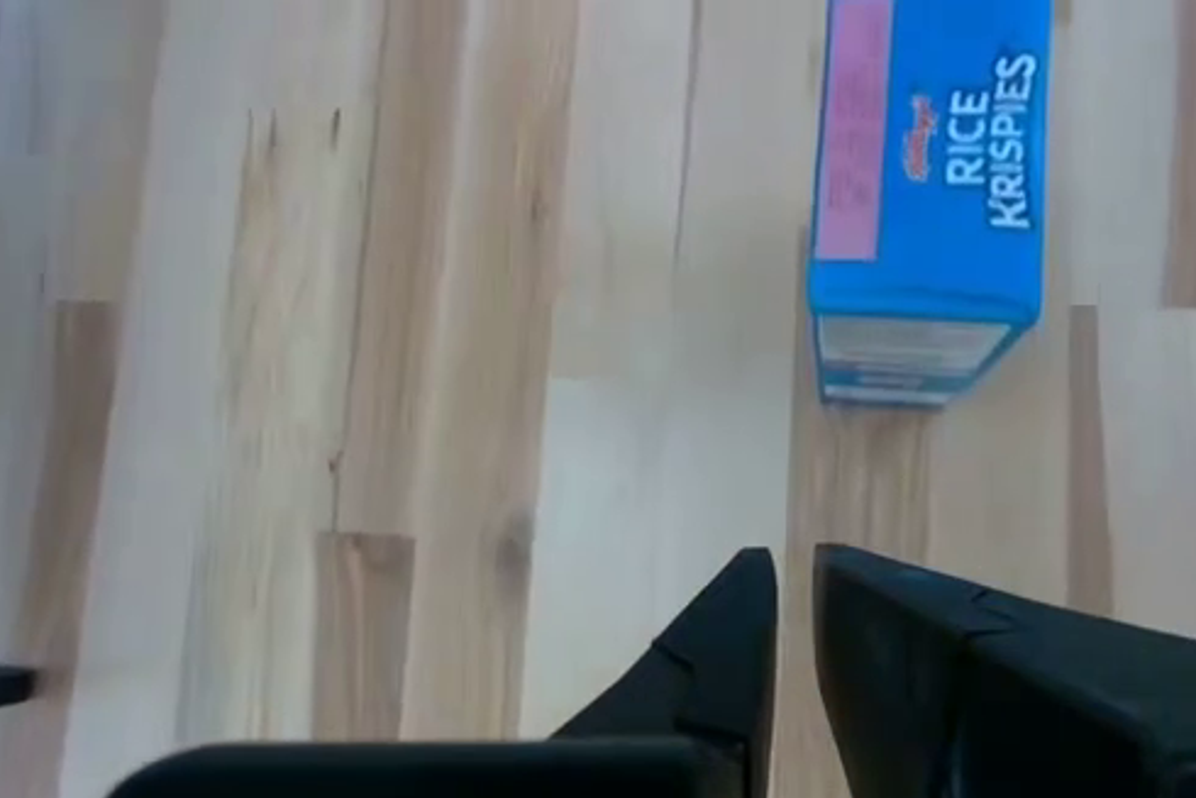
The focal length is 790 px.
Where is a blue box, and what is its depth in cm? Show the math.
Location: (928, 211)
Edge pixels: (816, 197), (1040, 205)
Size in pixels = √((1040 - 816)² + (205 - 197)²) = 224 px
Physical size ≈ 4.2 cm
Distance from the camera = focal length · physical size / size in pixels = 790 · 4.2 / 224 = 14.8 cm
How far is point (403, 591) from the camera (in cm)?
28.2
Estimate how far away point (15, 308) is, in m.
0.313
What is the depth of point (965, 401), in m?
0.263
